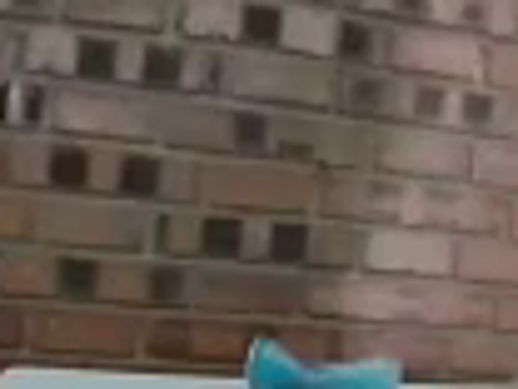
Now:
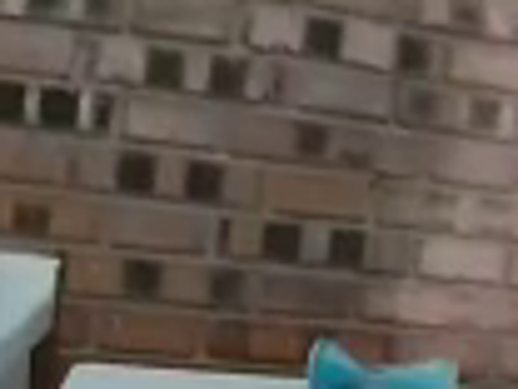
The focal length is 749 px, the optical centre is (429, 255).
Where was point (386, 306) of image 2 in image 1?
[330, 302]
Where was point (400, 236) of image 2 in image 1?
[344, 229]
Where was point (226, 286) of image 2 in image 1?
[164, 284]
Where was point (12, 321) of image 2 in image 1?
out of view
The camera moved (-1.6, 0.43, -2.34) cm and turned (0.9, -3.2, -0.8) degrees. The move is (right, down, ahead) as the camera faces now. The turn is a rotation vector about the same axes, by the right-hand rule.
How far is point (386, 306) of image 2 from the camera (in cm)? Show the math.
In image 1: (330, 302)
Lens distortion: small
Without the rotation = (330, 302) rotated by (-0.9, 3.2, 0.8) degrees = (371, 312)
Disparity in x = 371 - 386 = -15 px
Pixels from centre = 371 - 429 = -58 px
Depth = (focal length · move right - pixels from centre · move ahead) / disparity = (749 · (-1.6) - (-58) · (-2.34)) / (-15) = (-1198.4 - 135.72) / (-15) = -1334.12 / (-15) = 88.9 cm
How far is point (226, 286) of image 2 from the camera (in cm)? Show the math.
In image 1: (164, 284)
Lens distortion: too large to triangulate
Depth ≈ 84.3 cm
